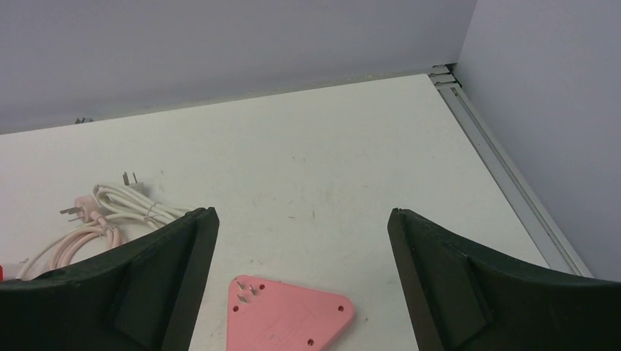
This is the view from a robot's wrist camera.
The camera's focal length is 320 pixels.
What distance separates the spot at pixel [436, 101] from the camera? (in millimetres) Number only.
561

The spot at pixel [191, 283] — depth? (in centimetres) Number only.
11.9

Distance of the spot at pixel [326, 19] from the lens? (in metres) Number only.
0.544

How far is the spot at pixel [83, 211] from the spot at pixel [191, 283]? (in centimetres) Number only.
42.7

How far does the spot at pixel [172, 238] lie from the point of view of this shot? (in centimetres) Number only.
10.3

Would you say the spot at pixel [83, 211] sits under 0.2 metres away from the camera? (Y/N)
N

